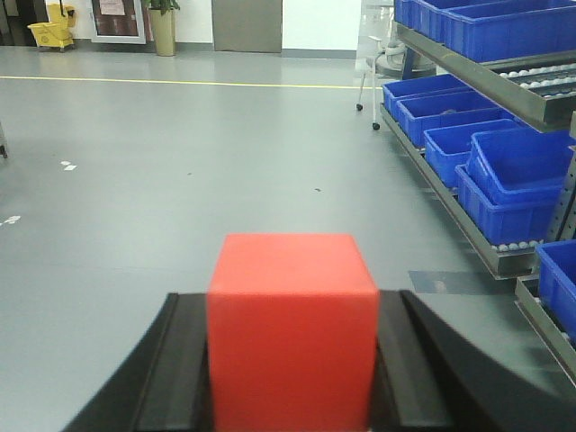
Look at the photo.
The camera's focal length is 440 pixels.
Give the depth of pixel (409, 181) relative to the camera. [feet] Leave out the unit.
7.7
Pixel (229, 283) is how far from pixel (409, 181)? [feet] Leave out the unit.
7.8
how far past pixel (348, 256) is pixel (481, 282), depth-wise
[feet] Leave out the unit.
5.1
